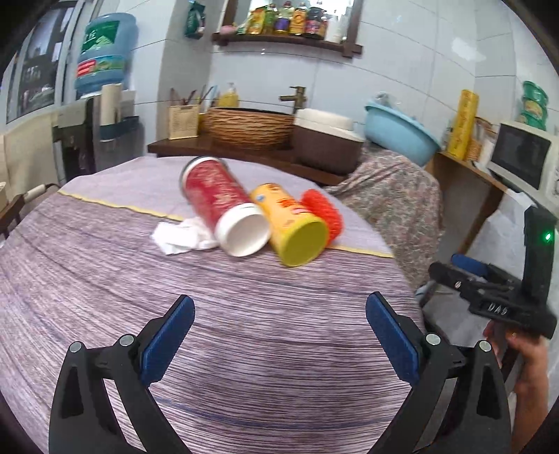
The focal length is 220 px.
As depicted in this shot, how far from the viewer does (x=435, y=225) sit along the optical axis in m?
0.67

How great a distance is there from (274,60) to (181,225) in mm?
1041

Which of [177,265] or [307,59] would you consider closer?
[177,265]

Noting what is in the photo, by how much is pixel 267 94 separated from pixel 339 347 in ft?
3.71

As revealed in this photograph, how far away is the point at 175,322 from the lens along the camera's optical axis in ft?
0.28

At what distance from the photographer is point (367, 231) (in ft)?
1.23

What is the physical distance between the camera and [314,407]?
13.4 centimetres

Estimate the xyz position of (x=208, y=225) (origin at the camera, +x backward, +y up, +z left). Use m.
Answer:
(-0.256, 0.011, 0.089)

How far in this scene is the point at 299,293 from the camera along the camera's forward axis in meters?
0.24

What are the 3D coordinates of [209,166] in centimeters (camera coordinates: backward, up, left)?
(-29.5, 10.1, 10.5)

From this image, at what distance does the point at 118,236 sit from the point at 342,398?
0.34 m

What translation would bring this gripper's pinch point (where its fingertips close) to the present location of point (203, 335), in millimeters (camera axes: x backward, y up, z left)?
(-45, -60, 71)

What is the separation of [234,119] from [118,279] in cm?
63.4

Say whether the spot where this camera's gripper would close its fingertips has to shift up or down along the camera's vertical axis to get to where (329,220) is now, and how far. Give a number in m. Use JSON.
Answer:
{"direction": "up", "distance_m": 0.053}

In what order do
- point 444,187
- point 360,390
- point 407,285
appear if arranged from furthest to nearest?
point 444,187 > point 407,285 > point 360,390

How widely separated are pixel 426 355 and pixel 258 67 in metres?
1.23

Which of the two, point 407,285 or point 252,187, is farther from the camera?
point 252,187

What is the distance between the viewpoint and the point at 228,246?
237mm

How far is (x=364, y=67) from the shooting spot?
2.495 feet

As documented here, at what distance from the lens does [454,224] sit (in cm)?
83.7

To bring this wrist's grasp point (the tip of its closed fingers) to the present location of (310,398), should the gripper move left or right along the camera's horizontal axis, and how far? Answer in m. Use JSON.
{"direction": "right", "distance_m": 0.026}

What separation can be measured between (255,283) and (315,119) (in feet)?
1.72

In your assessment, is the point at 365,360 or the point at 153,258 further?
the point at 153,258

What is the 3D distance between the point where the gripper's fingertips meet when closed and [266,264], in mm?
140

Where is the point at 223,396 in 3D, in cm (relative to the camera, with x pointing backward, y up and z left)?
(-13.2, -13.1, 4.6)

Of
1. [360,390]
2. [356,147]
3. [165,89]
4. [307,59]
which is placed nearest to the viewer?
[360,390]

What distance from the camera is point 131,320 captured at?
164mm
